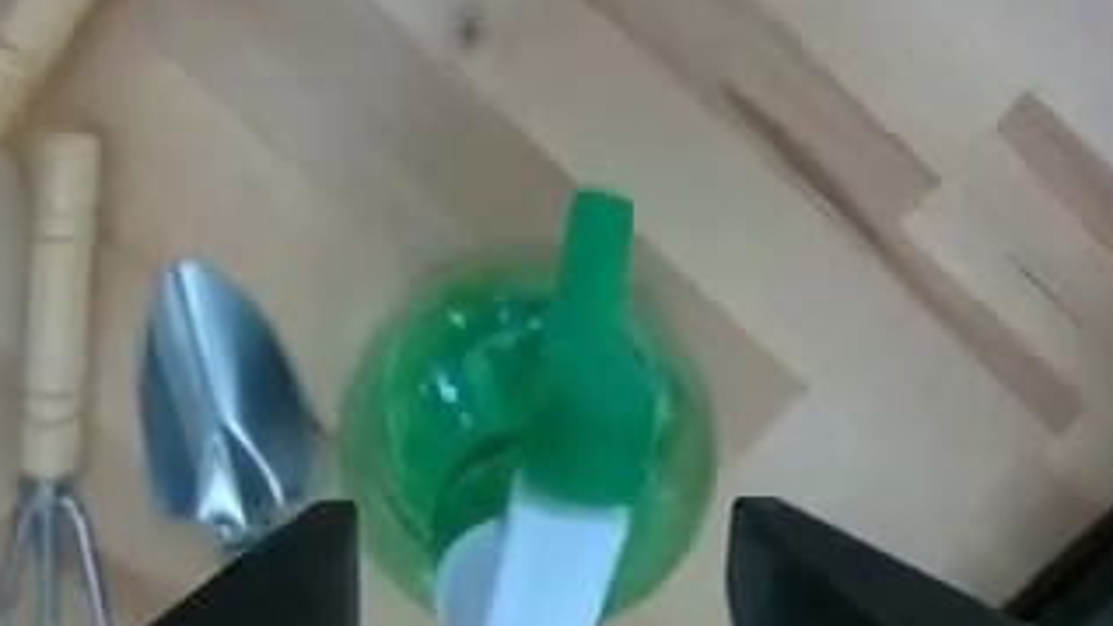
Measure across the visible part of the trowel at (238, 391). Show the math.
Real size ≈ 4.7 cm
Edges: (140, 435), (293, 367)
Apparent size = √((293 − 140)² + (435 − 367)²) = 167 px
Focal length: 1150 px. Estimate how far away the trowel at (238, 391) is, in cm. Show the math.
Distance from the camera = focal length × real size ÷ apparent size = 1150 × 4.7 ÷ 167 = 32.4 cm
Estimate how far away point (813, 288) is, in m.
0.287
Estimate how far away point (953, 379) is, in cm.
28.9
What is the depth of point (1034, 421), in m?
0.290
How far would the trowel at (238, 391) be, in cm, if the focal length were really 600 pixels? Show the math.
Distance from the camera = focal length × real size ÷ apparent size = 600 × 4.7 ÷ 167 = 16.9 cm
